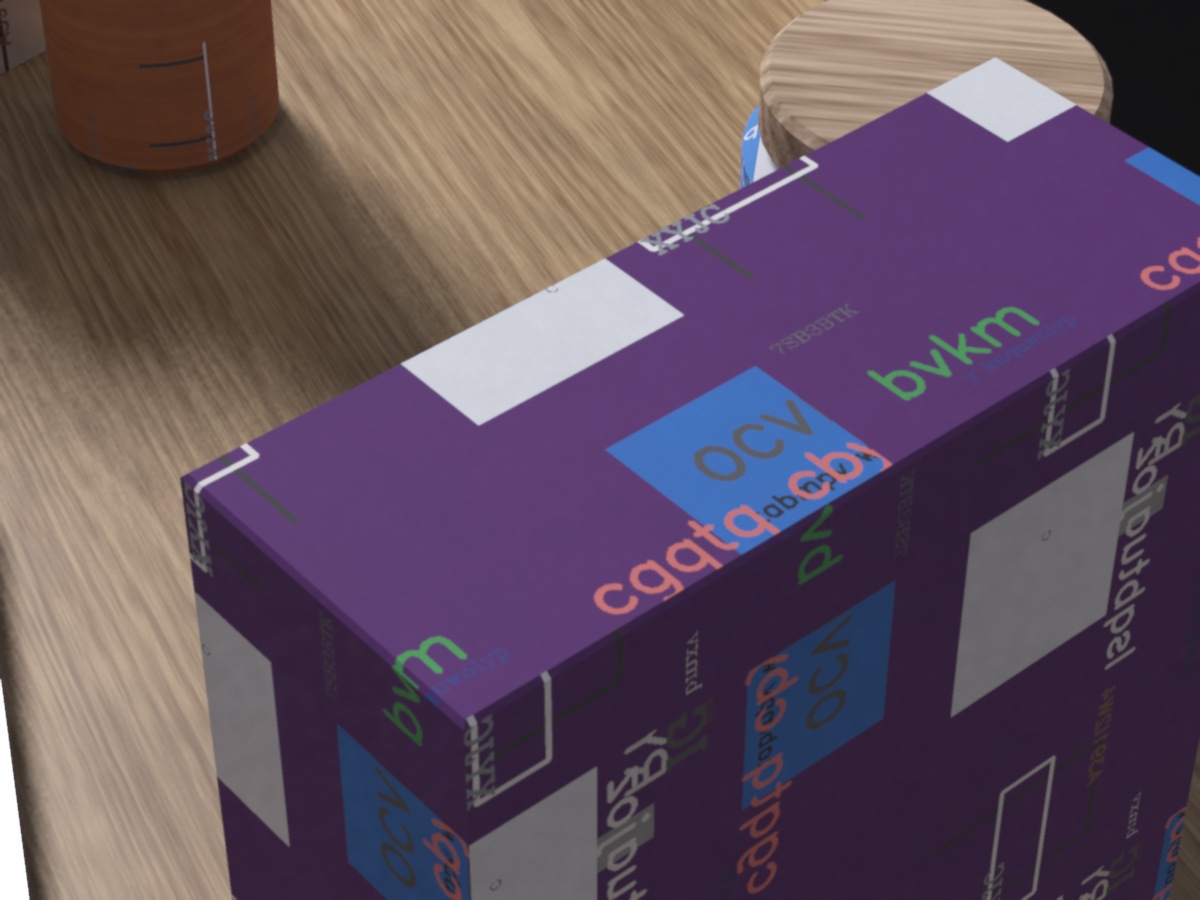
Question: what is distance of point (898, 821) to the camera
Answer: about 17.7 in

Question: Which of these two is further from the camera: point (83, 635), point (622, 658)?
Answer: point (83, 635)

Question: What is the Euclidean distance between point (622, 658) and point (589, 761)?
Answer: about 0.6 in

